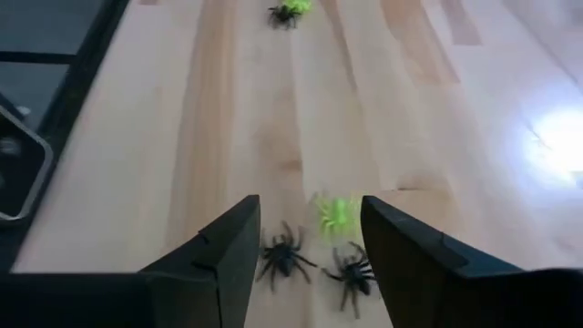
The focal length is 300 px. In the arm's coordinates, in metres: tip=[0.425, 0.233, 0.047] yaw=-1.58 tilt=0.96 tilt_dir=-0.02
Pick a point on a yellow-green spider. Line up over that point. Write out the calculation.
Yellow-green spider: at (337, 212)
Spot straight below the gripper: (308, 254)
Error right in the image ≈ 0.017 m
Error up in the image ≈ 0.022 m
Image right, in the arm's axes = (cos(yaw), sin(yaw)) = (cos(-1.58), sin(-1.58)) = (-0.009, -1.000)
Image up, in the arm's axes = (-sin(yaw), cos(yaw)) = (1.000, -0.009)
Move = error right × image right + error up × image up = 0.017 × (-0.009, -1.000) + 0.022 × (1.000, -0.009) = (0.022, -0.017) m
New position = tip + move = (0.425, 0.233) + (0.022, -0.017) = (0.447, 0.216) m
Length of the move = √(0.022² + (-0.017)²) = 0.028 m
Lined up already (within 0.02 m)? 0.028 ≥ 0.02, so no
